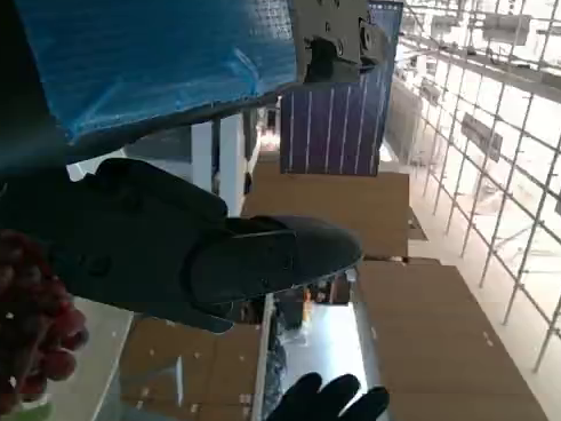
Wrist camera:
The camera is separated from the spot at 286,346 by 2.8m.
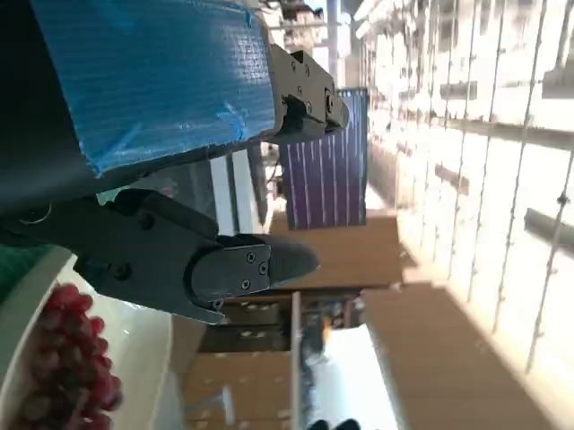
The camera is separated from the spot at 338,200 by 1.4m.
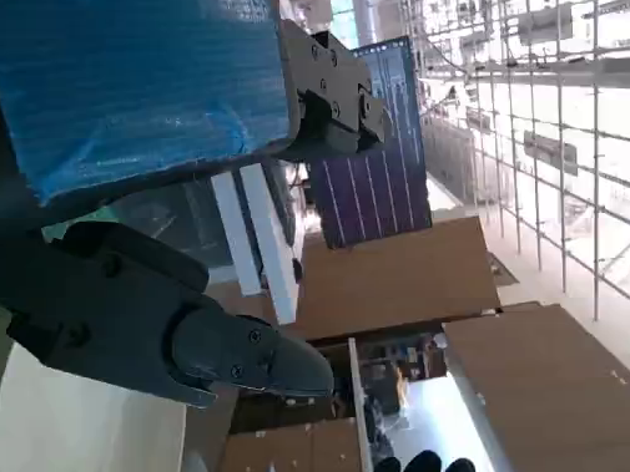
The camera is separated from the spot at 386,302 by 3.3m.
